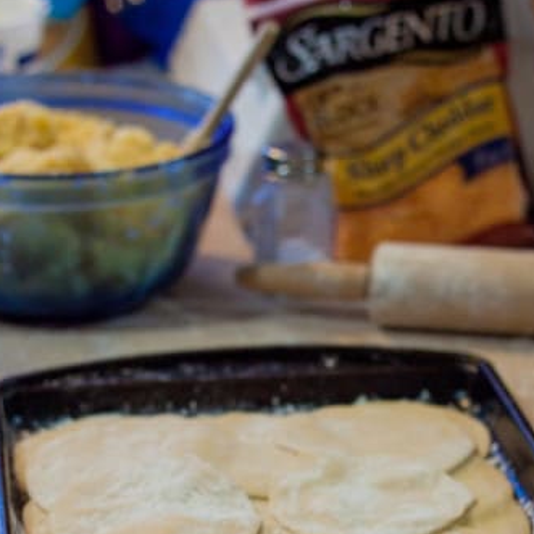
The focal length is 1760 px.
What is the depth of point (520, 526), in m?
1.006
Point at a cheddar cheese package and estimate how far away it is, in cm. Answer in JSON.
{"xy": [400, 83], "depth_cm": 130.3}
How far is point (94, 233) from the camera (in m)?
1.186
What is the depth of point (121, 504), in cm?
100.0
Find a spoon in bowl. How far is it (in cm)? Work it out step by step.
Position in the image: (231, 89)
Opposite edges: (187, 152), (276, 23)
Apparent size = √((276 − 187)² + (152 − 23)²) = 157 px
True size ≈ 10.9 cm
Distance from the camera = focal length × true size ÷ apparent size = 1760 × 10.9 ÷ 157 = 122.2 cm
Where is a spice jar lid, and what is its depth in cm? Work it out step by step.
Position in the image: (292, 160)
Opposite edges: (263, 157), (320, 163)
Apparent size = √((320 − 263)² + (163 − 157)²) = 57 px
True size ≈ 4.1 cm
Distance from the camera = focal length × true size ÷ apparent size = 1760 × 4.1 ÷ 57 = 126.6 cm
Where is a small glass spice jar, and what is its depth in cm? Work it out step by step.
Position in the image: (291, 207)
Opposite edges: (291, 142), (291, 262)
Apparent size = 262 − 142 = 120 px
True size ≈ 8.8 cm
Distance from the camera = focal length × true size ÷ apparent size = 1760 × 8.8 ÷ 120 = 129.1 cm
